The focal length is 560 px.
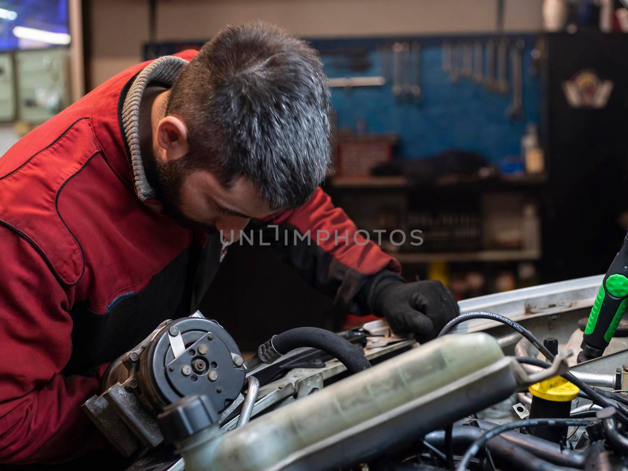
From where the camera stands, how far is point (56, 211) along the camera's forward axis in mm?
940

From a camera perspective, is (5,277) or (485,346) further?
(5,277)

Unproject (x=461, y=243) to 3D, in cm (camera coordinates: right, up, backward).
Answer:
(98, -5, -371)

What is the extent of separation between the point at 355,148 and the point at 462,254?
101 centimetres

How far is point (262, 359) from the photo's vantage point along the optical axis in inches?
35.3

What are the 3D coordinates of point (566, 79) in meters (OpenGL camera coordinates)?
(1.57, 0.97, -3.48)

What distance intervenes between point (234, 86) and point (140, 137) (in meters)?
0.28

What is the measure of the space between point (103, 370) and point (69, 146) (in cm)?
40

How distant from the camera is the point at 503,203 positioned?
3947mm

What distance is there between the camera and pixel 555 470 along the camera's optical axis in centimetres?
64

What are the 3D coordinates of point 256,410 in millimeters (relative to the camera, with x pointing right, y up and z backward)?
(-87, -265, -853)

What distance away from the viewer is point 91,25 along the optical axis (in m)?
4.22

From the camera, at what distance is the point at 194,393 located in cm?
75

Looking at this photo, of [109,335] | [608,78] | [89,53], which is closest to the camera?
[109,335]

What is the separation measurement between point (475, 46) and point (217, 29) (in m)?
1.86

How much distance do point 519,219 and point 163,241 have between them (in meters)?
3.25

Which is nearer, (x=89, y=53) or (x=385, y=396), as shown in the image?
(x=385, y=396)

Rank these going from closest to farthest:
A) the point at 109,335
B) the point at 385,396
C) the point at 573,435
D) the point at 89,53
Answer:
the point at 385,396
the point at 573,435
the point at 109,335
the point at 89,53

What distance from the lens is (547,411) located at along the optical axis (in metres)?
0.77

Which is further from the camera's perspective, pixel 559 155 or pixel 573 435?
pixel 559 155

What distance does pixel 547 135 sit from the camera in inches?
139

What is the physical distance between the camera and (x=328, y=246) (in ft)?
4.61

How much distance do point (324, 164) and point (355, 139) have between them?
9.62 ft
